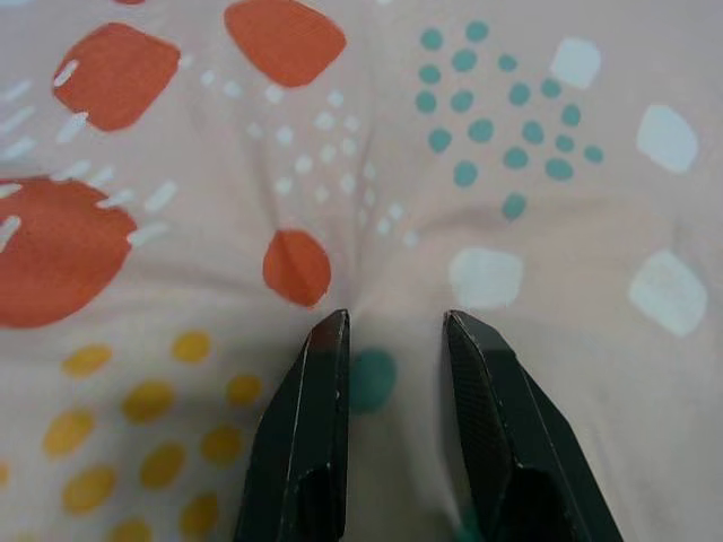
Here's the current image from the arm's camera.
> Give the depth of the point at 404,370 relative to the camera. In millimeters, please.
The depth is 106 millimeters.
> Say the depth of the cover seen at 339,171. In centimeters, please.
Around 11.4 centimeters.
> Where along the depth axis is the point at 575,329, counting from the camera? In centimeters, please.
Estimated at 11.2 centimeters.
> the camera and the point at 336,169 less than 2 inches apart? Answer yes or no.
no
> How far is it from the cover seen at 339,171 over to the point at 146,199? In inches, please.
The distance is about 1.8 inches.
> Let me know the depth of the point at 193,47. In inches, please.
About 4.6 inches.
